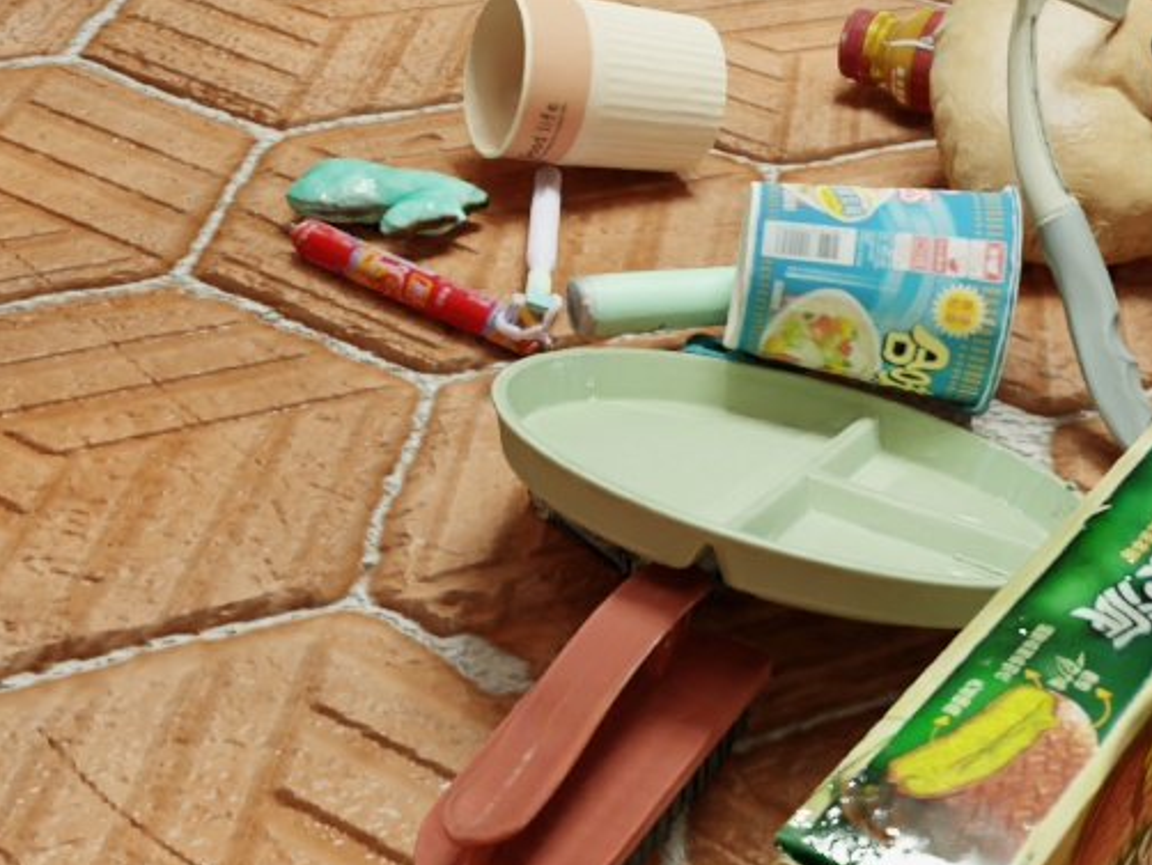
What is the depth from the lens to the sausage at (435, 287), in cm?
92.6
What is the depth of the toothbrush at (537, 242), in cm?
94.9
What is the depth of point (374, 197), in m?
0.962
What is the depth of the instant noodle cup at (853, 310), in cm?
86.9
